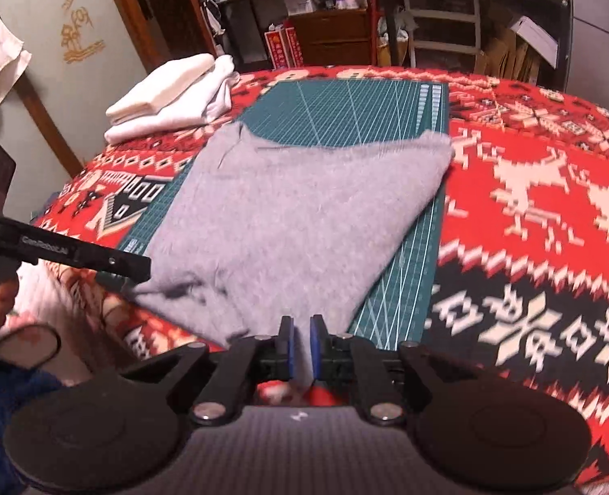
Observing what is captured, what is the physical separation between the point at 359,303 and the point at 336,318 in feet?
0.06

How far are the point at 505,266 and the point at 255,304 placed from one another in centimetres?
17.4

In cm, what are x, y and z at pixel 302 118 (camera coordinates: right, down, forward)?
(-0.2, -17.1, 37.2)

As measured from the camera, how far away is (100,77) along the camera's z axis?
114.0 cm

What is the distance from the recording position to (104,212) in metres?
0.34

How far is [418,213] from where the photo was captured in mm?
210

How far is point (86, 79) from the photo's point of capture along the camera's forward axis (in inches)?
42.20

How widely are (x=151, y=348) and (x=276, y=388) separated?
4.46 inches

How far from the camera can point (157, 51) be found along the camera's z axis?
135.6 centimetres

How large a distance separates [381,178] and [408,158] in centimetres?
3.8

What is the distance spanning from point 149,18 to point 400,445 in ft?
10.93

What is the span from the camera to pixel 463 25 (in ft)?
3.99

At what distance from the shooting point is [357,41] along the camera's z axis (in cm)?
143.0

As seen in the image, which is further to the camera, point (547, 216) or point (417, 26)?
point (417, 26)

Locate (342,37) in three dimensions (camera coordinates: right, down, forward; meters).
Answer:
(0.230, -1.241, 1.457)

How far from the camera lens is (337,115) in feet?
1.18

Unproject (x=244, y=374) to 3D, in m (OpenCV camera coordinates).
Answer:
(-0.015, 0.032, 0.071)

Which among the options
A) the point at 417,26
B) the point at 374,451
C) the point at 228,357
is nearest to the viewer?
the point at 374,451

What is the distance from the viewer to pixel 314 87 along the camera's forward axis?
447mm

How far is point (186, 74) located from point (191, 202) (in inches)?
15.63

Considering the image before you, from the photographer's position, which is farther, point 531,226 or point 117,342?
point 117,342

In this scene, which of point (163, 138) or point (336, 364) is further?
point (163, 138)

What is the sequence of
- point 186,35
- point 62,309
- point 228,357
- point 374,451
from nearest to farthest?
point 374,451
point 228,357
point 62,309
point 186,35
